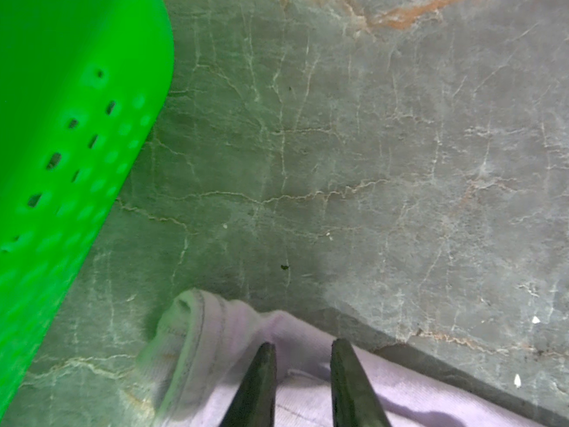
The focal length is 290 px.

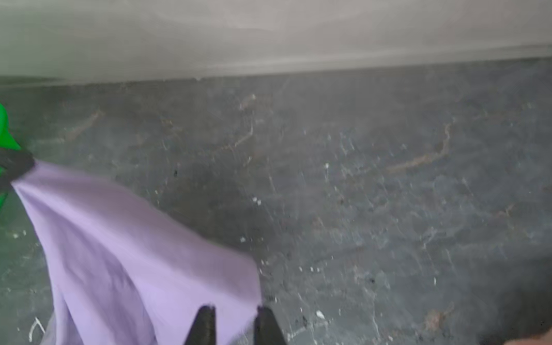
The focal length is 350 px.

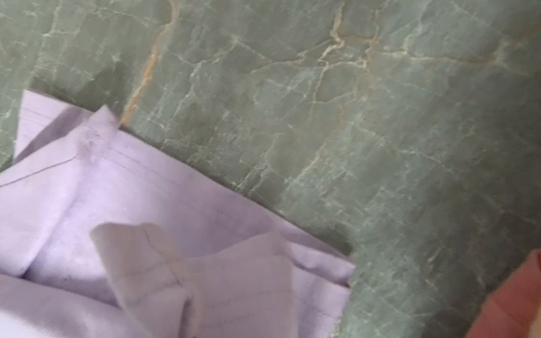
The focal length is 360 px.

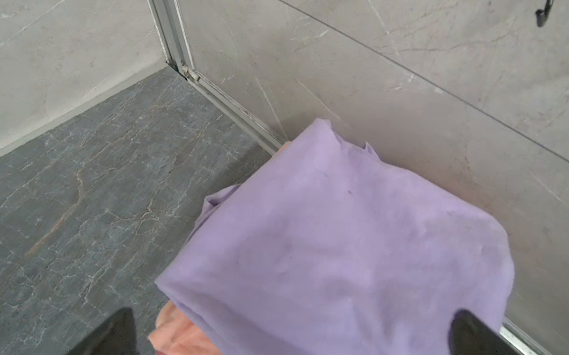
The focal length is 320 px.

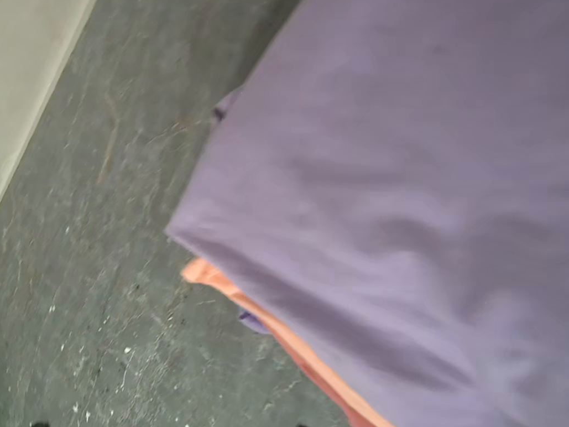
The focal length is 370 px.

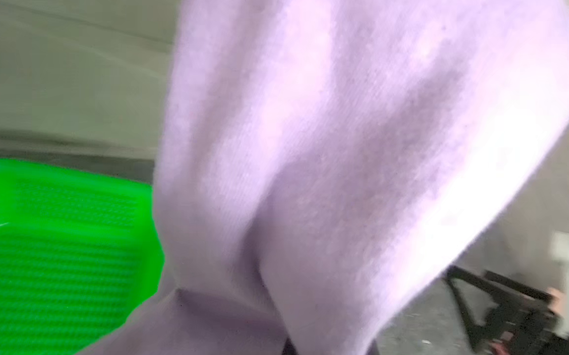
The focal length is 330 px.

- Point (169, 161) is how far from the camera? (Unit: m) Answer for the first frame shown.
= 0.105
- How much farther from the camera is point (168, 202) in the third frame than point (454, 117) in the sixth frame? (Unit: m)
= 0.152
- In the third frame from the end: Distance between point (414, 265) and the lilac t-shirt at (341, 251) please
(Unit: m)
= 0.055
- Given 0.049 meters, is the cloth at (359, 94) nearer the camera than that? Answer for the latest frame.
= No.
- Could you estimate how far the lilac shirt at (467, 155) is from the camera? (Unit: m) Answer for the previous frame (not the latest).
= 0.192
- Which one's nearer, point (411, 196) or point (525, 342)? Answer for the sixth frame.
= point (411, 196)
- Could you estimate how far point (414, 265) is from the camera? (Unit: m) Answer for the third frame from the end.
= 0.243
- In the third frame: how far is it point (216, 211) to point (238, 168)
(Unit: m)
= 0.026
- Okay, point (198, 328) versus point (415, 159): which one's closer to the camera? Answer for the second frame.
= point (198, 328)
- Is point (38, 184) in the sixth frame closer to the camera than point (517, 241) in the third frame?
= No.
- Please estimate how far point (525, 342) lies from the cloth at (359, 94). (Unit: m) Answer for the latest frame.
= 0.346
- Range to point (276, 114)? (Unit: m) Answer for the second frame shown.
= 0.540
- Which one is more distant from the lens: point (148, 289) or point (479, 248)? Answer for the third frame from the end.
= point (148, 289)
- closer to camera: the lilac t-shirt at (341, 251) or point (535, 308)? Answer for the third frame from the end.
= lilac t-shirt at (341, 251)
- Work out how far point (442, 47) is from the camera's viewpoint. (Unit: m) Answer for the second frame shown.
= 0.570
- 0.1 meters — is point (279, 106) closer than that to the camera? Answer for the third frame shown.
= No.
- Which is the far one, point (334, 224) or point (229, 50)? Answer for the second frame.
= point (229, 50)
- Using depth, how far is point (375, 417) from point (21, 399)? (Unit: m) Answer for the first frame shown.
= 0.122
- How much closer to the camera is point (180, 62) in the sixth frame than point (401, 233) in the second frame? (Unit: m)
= 0.390
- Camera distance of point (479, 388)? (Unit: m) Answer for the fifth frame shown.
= 0.187
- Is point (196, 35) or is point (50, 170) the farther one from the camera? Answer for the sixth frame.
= point (50, 170)
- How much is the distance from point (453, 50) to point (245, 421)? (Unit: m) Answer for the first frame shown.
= 0.130
